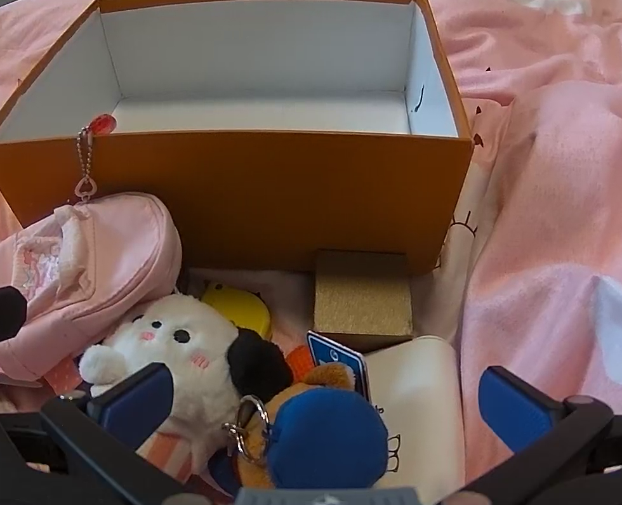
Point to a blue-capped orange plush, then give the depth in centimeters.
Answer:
(330,441), 16.6 centimeters

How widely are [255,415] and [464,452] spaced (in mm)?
112

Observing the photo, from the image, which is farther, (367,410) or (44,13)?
(44,13)

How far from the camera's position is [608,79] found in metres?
0.487

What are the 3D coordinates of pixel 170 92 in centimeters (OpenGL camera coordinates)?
(-14.4, 16.3, -45.2)

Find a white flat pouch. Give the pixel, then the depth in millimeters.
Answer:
(425, 400), 232 millimeters

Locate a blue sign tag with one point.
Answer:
(336, 358)

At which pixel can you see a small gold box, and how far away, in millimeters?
[365,301], 278 millimeters

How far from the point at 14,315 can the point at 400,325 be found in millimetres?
201

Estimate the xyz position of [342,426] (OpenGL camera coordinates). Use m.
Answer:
(0.011, -0.065, -0.169)

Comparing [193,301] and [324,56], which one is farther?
[324,56]

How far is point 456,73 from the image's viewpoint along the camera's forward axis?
1.473ft

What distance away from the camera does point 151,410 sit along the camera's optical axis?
11.0 centimetres

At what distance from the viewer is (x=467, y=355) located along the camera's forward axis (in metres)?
0.246

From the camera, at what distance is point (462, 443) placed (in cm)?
22.0

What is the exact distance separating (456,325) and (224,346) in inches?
6.36

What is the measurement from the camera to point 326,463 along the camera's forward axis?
16.4cm

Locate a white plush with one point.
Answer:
(184, 342)

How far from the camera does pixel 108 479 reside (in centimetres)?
6.2

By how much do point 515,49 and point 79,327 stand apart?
512 millimetres

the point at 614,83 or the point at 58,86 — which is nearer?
the point at 58,86

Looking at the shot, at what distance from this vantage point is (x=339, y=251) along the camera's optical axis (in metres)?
0.298
